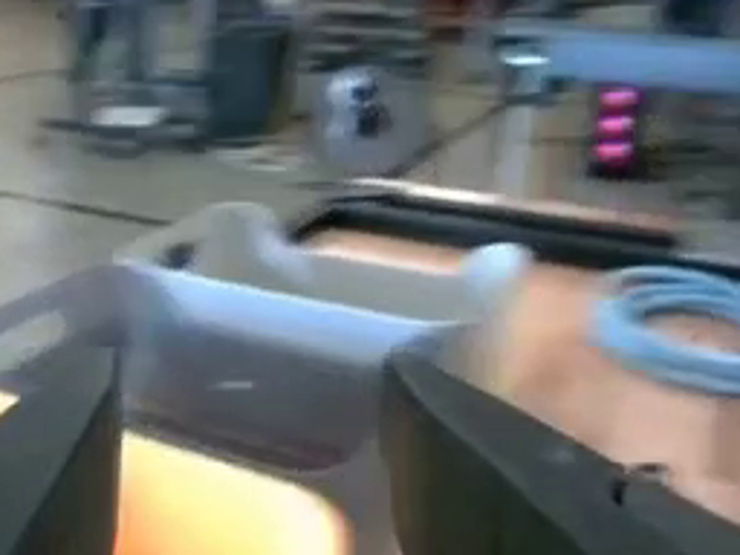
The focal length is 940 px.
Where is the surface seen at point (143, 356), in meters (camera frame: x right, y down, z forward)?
(-0.122, 0.043, 0.495)

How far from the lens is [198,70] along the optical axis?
4.082m

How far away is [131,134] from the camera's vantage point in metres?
4.085

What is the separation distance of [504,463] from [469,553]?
0.010 metres

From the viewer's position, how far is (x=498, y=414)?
0.091 meters

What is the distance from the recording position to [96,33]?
163.76 inches

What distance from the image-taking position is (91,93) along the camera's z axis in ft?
13.782

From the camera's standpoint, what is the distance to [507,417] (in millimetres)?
91

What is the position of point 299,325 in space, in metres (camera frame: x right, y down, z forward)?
(-0.037, 0.024, 0.475)

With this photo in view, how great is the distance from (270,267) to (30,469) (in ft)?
1.804

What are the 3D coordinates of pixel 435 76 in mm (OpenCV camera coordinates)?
(253, -830, 3965)

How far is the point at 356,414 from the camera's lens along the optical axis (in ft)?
1.486

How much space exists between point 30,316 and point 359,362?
16.4 centimetres

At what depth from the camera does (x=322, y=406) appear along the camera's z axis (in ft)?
1.507

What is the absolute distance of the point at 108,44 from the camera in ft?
13.633
